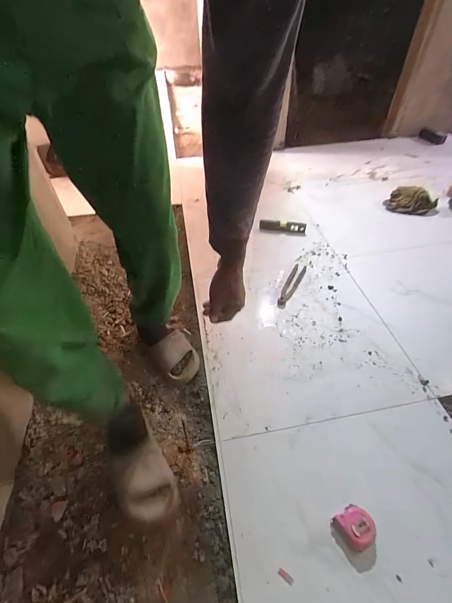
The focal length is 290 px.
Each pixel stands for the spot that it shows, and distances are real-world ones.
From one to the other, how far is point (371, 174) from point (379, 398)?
1.591 meters

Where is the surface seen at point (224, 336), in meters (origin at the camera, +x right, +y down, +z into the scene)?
(-0.003, 0.117, 0.950)

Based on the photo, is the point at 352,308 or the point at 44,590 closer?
the point at 44,590

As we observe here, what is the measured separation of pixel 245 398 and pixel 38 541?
1.837 feet

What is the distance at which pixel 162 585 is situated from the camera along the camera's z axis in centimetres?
57.6

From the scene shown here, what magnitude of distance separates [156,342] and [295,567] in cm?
63.1

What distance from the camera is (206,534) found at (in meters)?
0.620

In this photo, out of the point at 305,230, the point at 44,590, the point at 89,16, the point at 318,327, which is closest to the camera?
the point at 89,16

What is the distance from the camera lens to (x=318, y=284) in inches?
42.84

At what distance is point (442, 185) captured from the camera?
1642 mm

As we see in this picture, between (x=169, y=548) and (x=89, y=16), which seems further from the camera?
(x=169, y=548)

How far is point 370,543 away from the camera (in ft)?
1.871

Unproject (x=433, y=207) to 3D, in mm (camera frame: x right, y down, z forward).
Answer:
(1021, -462, 1416)

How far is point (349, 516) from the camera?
1.970 feet

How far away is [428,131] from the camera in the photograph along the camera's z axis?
2193 millimetres

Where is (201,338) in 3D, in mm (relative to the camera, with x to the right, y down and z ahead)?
(-78, 118, 925)

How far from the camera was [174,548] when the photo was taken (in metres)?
0.612

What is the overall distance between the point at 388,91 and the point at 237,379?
244.9 centimetres

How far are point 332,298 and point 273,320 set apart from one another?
0.792 ft

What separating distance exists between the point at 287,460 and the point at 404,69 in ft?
8.840

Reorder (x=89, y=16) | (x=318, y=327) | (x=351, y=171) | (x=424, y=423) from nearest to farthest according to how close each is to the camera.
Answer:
(x=89, y=16) < (x=424, y=423) < (x=318, y=327) < (x=351, y=171)

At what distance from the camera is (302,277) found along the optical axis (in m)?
1.116
